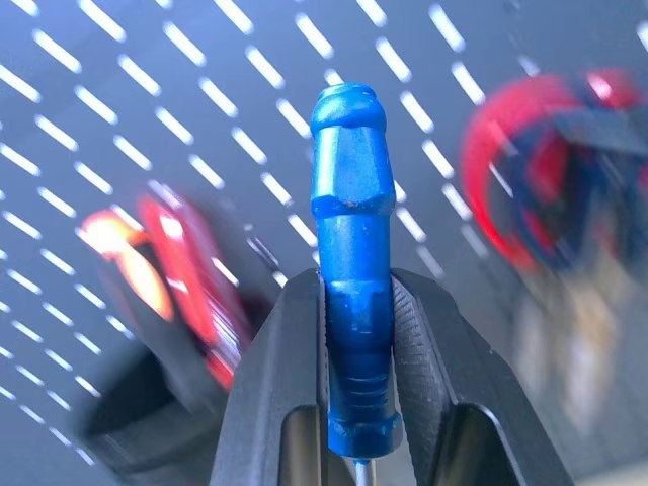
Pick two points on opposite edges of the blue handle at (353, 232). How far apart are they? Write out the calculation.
Physical span ≈ 8.8 cm
Endpoints: (351, 83), (358, 461)
Span in the image = √((358 - 351)² + (461 - 83)²) = 378 px
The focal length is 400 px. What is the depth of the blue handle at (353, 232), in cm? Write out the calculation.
Distance from the camera = focal length · physical span / span in the image = 400 · 8.8 / 378 = 9.3 cm
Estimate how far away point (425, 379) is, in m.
0.067
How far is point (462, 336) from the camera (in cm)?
6.9
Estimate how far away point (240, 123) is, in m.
0.163
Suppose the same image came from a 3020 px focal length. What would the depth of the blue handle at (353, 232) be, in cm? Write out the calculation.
Distance from the camera = focal length · physical span / span in the image = 3020 · 8.8 / 378 = 70.3 cm
